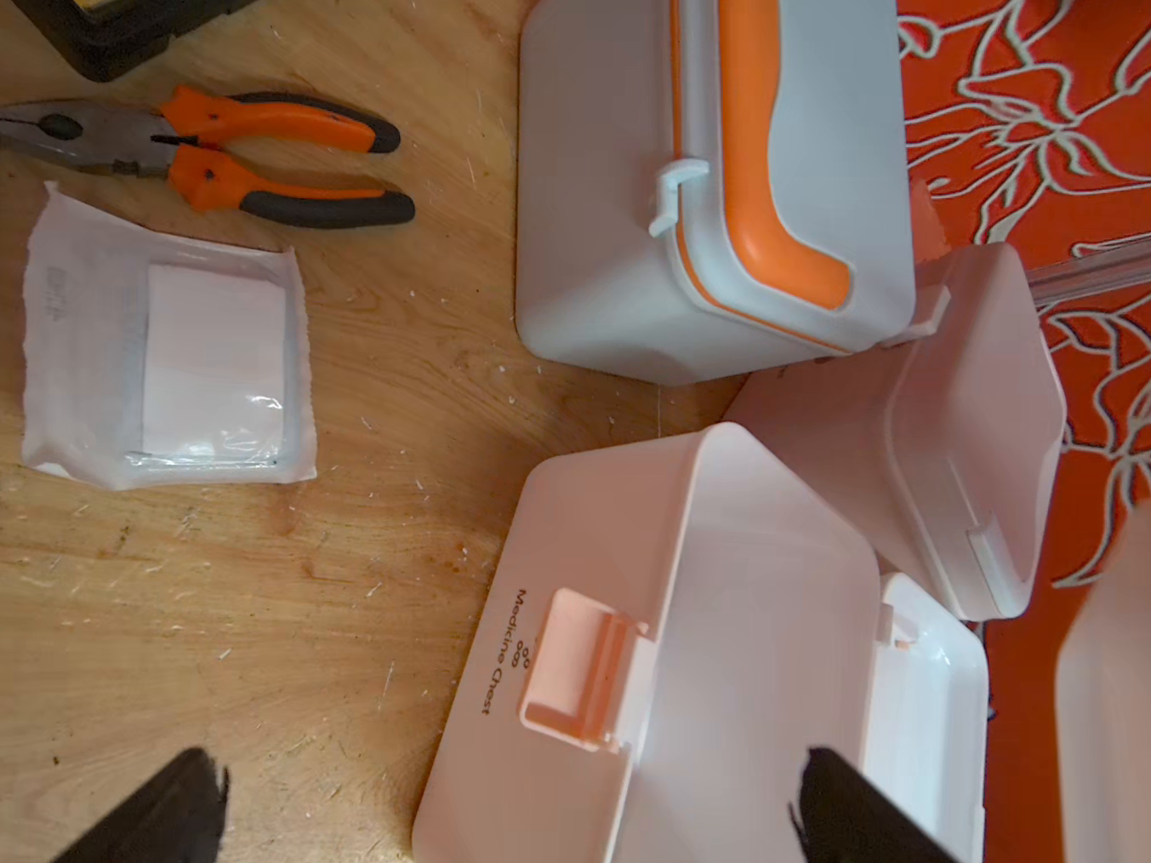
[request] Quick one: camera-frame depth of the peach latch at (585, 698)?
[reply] Somewhere near 20.4 cm.
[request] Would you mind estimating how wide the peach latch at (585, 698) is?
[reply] roughly 4.2 cm
